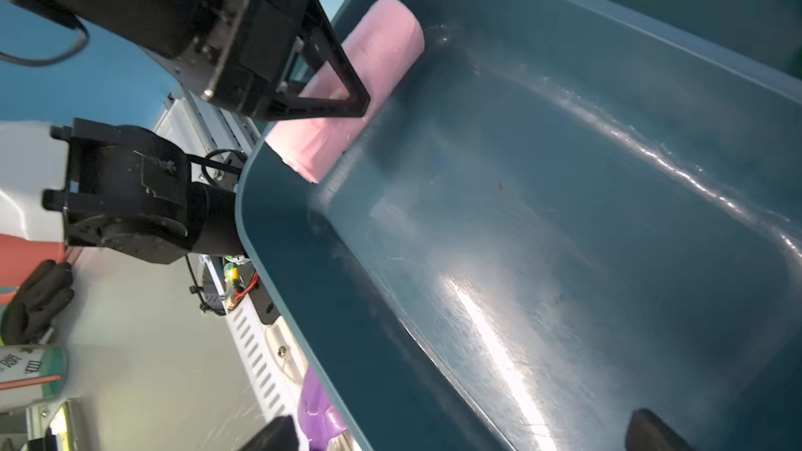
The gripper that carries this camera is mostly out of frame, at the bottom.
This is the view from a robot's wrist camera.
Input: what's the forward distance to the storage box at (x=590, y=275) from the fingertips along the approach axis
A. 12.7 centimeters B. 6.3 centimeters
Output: A. 12.7 centimeters
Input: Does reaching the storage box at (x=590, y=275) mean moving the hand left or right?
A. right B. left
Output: A. right
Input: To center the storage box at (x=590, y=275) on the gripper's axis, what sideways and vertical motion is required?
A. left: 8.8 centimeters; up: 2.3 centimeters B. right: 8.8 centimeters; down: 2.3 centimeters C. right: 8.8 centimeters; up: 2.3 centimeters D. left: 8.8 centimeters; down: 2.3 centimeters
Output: B. right: 8.8 centimeters; down: 2.3 centimeters
